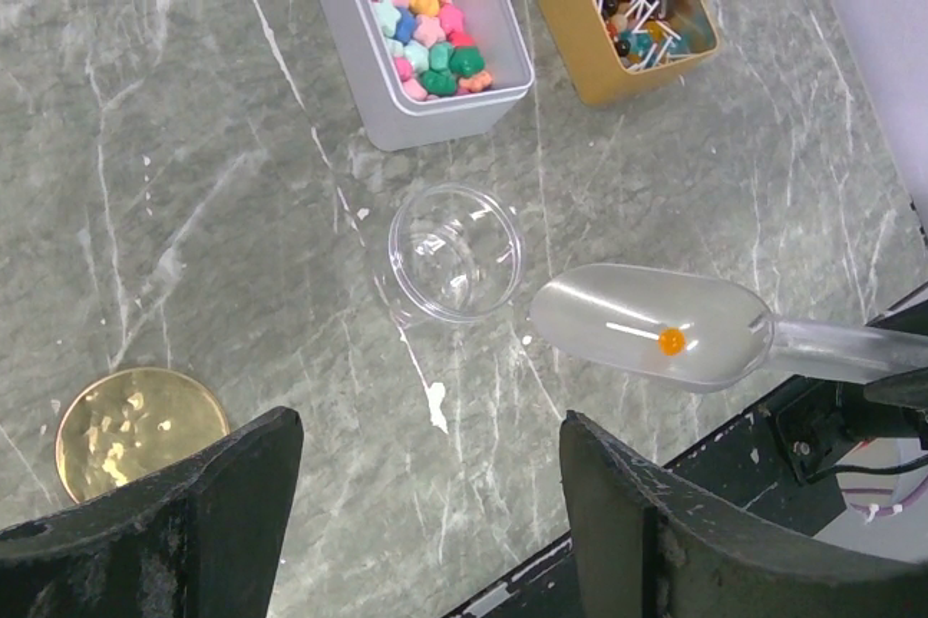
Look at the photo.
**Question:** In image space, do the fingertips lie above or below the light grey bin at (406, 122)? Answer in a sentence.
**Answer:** In the picture, the fingertips are below the light grey bin at (406, 122).

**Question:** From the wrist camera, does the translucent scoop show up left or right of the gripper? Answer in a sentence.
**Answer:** The answer is right.

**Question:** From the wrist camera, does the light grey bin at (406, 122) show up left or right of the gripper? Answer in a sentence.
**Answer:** The answer is left.

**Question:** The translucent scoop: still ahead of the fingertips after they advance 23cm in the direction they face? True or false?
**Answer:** false

